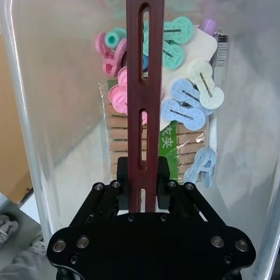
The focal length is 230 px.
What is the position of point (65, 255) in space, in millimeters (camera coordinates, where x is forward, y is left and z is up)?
(103, 34, -53)

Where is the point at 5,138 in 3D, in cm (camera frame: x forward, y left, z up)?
(44.2, 27.0, 0.3)

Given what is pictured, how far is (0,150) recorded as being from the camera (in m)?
0.45

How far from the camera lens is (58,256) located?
102mm

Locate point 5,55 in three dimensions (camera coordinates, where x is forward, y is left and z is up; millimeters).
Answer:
(391, 240, 152)

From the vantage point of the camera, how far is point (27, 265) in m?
1.00

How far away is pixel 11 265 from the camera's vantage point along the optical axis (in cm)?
100.0

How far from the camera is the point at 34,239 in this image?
1.09 meters

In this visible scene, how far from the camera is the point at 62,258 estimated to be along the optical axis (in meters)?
0.10

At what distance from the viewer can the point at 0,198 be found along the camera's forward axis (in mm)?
780

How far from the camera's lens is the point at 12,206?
1.07 m

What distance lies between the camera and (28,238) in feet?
3.71
